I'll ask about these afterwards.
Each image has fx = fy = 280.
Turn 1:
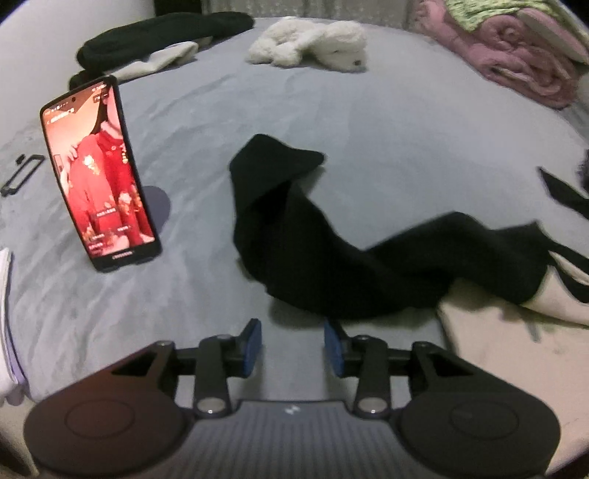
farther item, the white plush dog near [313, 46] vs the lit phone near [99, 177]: the white plush dog
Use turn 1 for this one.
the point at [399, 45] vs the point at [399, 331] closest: the point at [399, 331]
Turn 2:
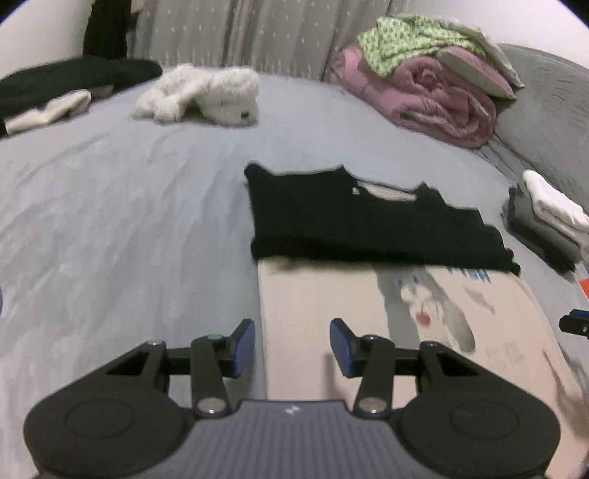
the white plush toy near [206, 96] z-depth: 42 cm
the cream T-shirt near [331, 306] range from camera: 21 cm
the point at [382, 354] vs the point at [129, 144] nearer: the point at [382, 354]
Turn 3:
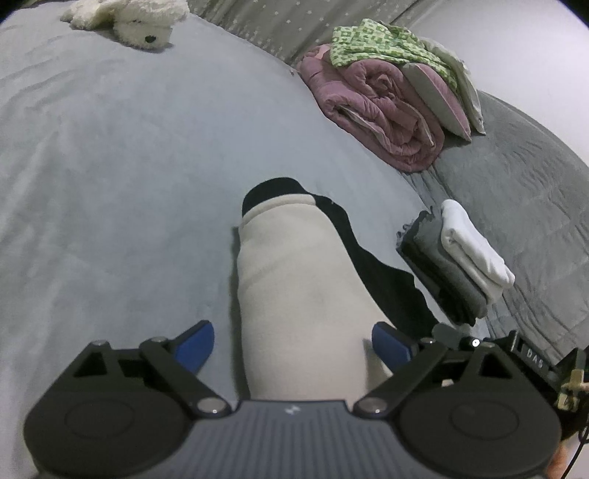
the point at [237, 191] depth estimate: 24 cm
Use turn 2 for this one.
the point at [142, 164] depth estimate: 31 cm
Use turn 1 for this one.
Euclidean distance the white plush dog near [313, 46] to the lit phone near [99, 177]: 49 cm
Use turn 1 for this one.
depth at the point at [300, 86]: 40 cm
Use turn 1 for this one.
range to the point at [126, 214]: 19 cm
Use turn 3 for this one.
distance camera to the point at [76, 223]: 12 cm
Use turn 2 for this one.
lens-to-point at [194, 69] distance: 47 cm
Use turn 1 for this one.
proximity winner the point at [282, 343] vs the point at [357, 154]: the point at [282, 343]
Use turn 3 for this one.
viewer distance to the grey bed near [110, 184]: 15 cm
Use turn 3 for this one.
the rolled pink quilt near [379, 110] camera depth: 78 cm
